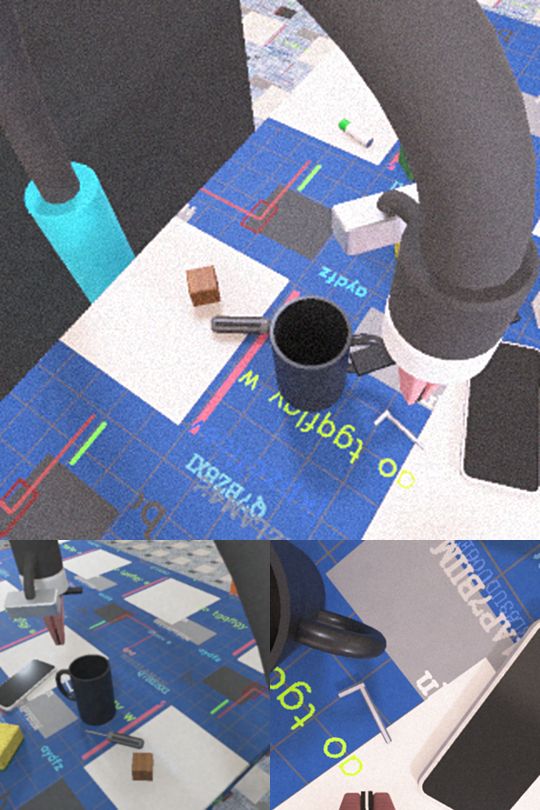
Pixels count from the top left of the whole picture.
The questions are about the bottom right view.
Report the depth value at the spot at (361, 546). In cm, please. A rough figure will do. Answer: 20 cm
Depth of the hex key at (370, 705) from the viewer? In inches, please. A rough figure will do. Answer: 9 in
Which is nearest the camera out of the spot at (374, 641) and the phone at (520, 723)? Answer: the spot at (374, 641)
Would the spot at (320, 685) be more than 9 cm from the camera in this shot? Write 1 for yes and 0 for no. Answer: 1
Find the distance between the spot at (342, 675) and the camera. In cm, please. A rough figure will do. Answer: 22 cm
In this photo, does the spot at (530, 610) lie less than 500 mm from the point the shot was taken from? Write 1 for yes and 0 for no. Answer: 1
